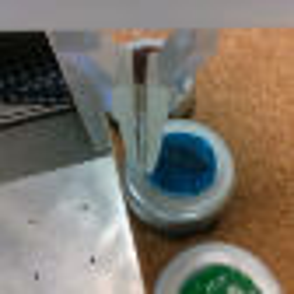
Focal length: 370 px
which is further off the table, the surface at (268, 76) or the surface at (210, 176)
The surface at (210, 176) is higher.
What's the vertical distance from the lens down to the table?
The camera is at 23.5 centimeters.
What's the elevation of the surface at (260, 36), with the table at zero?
It's 0.0 centimeters up.
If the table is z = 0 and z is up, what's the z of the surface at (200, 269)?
It's 3.8 centimeters up.
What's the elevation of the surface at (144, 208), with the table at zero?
Its height is 3.4 centimeters.
